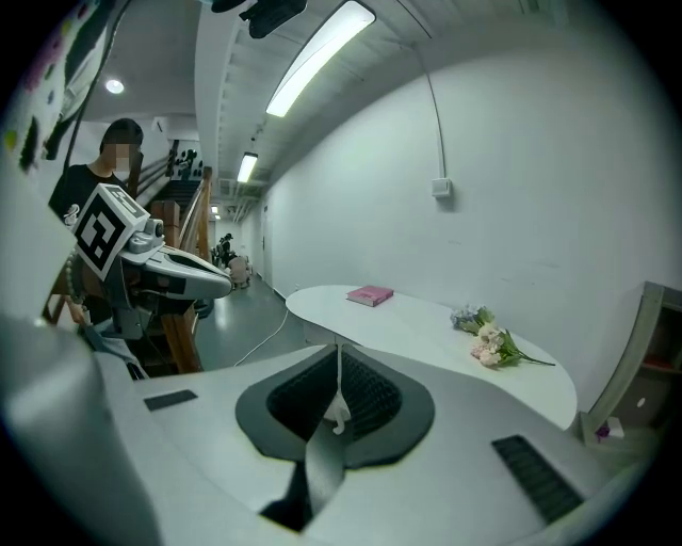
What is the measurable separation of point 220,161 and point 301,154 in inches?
71.49

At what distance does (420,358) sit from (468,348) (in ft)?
0.56

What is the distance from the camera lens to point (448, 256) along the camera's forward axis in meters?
0.69

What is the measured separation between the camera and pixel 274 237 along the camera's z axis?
279.4 centimetres

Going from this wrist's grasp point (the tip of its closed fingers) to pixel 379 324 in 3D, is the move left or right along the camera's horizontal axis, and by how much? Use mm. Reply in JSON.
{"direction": "right", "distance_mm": 146}

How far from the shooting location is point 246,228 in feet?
13.14

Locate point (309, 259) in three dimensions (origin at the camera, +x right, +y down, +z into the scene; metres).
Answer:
(-0.356, -0.113, 1.768)

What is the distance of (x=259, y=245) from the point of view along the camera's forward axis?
383.0cm

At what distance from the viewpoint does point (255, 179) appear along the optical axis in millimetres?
3103

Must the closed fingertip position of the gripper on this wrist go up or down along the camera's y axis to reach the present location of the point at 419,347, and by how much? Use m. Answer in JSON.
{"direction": "down", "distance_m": 0.170}

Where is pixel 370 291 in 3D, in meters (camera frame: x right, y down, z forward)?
(0.154, 0.117, 0.849)

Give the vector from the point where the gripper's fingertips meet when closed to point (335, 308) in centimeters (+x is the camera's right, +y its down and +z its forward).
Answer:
(-2.1, 11.8, 58.7)

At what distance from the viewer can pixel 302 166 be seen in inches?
71.86

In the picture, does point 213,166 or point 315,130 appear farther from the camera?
point 213,166

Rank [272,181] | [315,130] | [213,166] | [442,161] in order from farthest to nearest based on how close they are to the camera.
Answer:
[272,181] → [213,166] → [315,130] → [442,161]

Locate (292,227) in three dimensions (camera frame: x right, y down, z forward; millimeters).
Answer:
(-667, -574, 2102)

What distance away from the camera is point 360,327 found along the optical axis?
53.0cm

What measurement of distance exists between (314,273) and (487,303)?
1469 millimetres

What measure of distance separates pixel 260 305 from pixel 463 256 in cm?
261.2

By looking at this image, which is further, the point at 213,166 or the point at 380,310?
the point at 213,166

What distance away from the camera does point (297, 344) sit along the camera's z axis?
1.50 metres

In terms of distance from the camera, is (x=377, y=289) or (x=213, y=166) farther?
(x=213, y=166)

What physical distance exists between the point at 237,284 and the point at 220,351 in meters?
2.21

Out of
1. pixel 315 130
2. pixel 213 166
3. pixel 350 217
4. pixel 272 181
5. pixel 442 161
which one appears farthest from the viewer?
pixel 272 181

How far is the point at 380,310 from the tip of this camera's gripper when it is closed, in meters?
0.61

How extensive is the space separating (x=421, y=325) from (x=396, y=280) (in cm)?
41.6

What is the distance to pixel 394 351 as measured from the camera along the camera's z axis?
402mm
